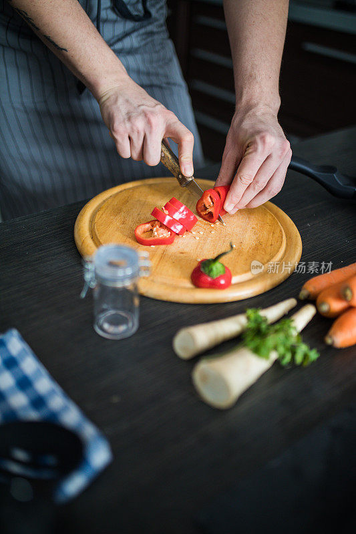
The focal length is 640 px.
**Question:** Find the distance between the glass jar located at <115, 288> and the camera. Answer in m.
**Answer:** 0.87m

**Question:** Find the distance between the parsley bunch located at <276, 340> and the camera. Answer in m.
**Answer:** 0.76m

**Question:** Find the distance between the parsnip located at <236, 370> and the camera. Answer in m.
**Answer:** 0.72m

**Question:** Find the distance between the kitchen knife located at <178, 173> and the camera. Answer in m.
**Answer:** 1.08m

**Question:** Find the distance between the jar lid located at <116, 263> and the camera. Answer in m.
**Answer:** 0.78m

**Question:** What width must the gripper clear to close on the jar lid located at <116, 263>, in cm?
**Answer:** 5cm

